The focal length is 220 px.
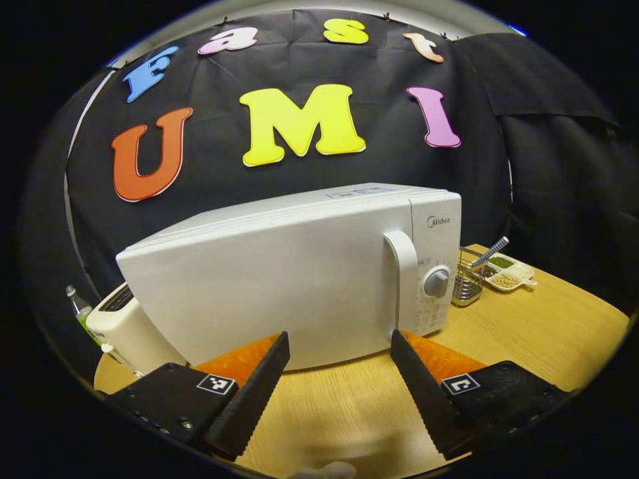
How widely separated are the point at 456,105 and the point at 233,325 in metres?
0.964

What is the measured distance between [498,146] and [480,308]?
2.612ft

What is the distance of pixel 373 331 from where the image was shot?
0.228 meters

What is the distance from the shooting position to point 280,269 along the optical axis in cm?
17.8

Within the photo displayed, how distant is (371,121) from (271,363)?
679 mm

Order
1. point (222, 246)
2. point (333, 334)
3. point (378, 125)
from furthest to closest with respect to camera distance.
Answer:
1. point (378, 125)
2. point (333, 334)
3. point (222, 246)

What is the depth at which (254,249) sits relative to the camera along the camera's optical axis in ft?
0.551

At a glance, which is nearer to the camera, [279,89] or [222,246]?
[222,246]

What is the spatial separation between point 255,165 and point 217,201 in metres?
0.142

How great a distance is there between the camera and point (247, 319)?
19.2cm

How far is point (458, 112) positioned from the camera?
0.533m

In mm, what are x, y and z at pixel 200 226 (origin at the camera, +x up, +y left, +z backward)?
(15, 120, -191)

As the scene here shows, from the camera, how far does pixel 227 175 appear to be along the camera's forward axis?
0.498m

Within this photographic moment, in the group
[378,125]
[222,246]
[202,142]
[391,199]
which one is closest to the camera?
[222,246]

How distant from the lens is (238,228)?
16.5 centimetres

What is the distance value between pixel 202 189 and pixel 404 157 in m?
0.586

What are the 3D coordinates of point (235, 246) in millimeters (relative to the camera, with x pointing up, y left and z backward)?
(-6, 69, -165)

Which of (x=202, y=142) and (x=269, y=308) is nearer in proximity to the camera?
(x=269, y=308)

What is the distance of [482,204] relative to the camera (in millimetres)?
620

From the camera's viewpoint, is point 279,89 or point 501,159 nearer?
point 279,89

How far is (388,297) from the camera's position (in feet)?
0.693

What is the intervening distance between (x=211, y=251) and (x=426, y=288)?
227 millimetres

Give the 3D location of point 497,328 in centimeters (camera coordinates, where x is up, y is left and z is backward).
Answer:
(-17.1, -28.9, -23.0)
